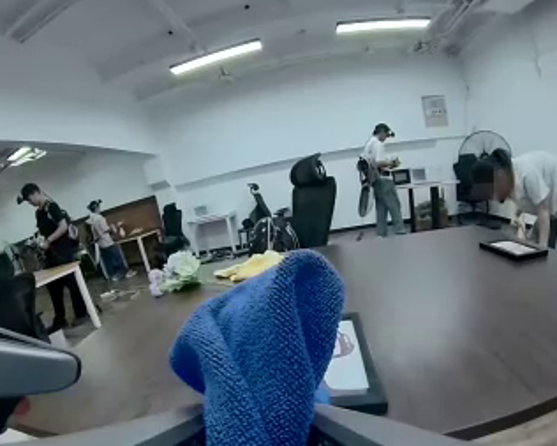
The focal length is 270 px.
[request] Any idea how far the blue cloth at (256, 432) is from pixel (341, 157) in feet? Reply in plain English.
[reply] Straight-line distance, the blue cloth at (256, 432) to pixel (341, 157): 15.6 feet.
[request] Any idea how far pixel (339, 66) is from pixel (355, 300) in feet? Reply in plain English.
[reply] Straight-line distance, pixel (339, 66) to pixel (355, 300): 15.7 feet.
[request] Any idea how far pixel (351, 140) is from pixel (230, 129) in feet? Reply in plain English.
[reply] Straight-line distance, pixel (351, 140) to pixel (230, 129): 6.8 feet.
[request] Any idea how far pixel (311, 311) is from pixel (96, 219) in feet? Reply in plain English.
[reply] Straight-line distance, pixel (311, 311) to pixel (96, 219): 16.6 feet.
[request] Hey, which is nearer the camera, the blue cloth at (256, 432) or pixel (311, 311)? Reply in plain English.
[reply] Of the blue cloth at (256, 432) and pixel (311, 311), the one in front from the camera's view is the blue cloth at (256, 432).
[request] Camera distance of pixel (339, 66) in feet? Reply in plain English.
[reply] Pixel (339, 66) appears at a camera distance of 14.0 feet.
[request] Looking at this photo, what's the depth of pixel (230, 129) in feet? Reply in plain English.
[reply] Along the camera's viewing axis, pixel (230, 129) is 15.0 feet out.
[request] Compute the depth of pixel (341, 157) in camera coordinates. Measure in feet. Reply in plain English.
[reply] Measured from the camera, pixel (341, 157) is 14.9 feet away.
